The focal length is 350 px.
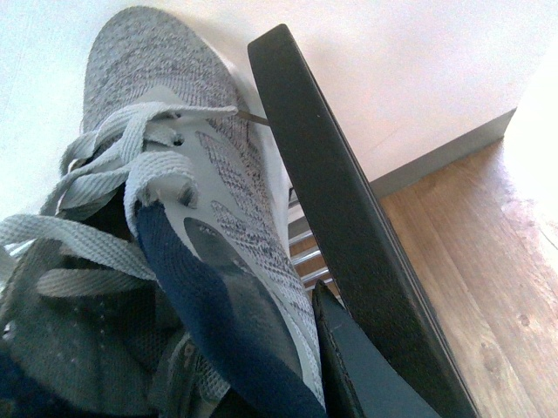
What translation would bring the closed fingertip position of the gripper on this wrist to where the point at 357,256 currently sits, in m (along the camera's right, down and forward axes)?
(0.015, -0.010, 0.001)

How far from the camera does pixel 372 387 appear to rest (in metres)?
0.063

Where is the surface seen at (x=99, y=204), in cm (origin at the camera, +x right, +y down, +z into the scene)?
(-4.6, -0.2, 8.9)

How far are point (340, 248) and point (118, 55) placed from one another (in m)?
0.137

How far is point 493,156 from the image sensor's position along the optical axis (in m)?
0.691

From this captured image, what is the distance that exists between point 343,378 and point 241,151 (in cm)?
9.7

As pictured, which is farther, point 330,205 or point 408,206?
point 408,206

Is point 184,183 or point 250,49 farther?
point 250,49

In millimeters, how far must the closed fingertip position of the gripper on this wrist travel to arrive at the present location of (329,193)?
31

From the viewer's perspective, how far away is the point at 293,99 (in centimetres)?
12.6

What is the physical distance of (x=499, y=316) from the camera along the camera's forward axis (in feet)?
2.004

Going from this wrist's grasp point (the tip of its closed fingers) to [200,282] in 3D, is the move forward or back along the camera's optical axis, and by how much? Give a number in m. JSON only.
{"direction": "back", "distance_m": 0.034}

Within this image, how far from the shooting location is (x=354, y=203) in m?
0.106

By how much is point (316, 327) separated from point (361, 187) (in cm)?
4.7

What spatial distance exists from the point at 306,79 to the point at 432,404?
111mm

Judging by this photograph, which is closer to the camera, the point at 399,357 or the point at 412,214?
the point at 399,357

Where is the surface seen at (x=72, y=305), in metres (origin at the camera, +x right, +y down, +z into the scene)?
(-0.050, 0.022, 0.084)

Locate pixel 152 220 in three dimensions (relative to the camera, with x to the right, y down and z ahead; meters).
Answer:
(-0.026, 0.002, 0.071)

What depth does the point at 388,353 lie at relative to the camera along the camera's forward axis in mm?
91

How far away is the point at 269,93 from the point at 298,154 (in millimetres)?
30

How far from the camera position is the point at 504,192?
0.664 m

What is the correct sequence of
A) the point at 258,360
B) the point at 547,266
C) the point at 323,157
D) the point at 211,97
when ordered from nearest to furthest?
the point at 258,360 → the point at 323,157 → the point at 211,97 → the point at 547,266

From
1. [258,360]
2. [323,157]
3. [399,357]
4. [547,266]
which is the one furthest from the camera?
[547,266]

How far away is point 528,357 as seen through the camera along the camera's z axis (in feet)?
1.902

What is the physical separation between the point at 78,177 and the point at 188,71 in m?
0.085

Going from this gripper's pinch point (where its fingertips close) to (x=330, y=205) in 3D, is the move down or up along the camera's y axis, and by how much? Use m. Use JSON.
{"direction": "up", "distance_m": 0.025}

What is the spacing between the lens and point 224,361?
0.209 ft
